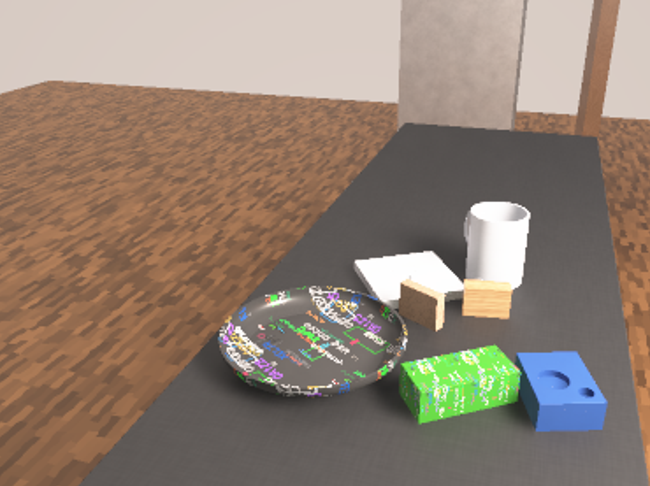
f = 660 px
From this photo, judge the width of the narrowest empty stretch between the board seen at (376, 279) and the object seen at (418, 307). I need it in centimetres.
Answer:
1 cm
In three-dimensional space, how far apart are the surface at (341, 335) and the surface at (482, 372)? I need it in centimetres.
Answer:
21 cm
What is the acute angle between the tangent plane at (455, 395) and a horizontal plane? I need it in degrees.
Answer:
89 degrees
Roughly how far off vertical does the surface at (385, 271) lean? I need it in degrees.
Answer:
90 degrees
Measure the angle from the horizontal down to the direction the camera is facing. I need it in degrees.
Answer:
25 degrees
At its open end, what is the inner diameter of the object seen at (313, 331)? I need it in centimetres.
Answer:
22 cm
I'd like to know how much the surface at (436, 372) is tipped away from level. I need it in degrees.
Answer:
0 degrees
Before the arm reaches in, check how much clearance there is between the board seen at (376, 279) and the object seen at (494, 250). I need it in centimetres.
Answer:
2 cm
